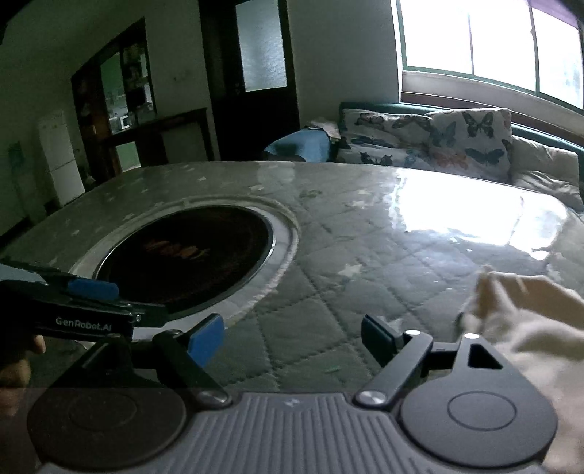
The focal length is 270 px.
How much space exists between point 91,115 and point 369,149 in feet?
14.534

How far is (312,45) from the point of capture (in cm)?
158.0

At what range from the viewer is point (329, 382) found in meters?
0.150

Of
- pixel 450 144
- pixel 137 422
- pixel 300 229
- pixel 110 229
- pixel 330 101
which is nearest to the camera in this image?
pixel 137 422

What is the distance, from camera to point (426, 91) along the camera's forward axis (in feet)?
6.036

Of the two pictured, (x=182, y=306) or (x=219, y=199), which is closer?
(x=182, y=306)

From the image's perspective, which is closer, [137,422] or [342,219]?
[137,422]

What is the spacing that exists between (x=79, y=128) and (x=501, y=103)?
5.743 meters

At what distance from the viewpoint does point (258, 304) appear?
0.695ft

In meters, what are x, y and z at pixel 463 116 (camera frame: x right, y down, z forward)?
(1.043, -0.831, 1.264)

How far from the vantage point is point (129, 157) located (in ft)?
11.490

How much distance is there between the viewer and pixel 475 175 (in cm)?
131.0

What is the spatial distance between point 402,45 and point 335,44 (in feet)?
2.782

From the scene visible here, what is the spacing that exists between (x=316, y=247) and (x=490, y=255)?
0.625ft

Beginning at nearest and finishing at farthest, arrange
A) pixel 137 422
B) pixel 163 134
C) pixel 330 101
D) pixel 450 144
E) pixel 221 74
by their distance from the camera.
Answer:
pixel 137 422
pixel 450 144
pixel 330 101
pixel 221 74
pixel 163 134

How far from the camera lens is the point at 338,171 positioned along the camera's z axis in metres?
0.467

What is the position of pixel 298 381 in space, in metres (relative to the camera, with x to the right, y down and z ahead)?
(0.003, 0.080, 0.152)

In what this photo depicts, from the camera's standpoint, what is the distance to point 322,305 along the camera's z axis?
0.204 metres

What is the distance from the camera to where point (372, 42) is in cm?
142.6

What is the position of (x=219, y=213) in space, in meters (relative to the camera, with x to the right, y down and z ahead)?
(-0.104, -0.053, 0.369)

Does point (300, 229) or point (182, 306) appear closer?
point (182, 306)

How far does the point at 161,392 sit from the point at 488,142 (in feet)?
6.035

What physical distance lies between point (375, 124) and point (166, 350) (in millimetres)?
1772
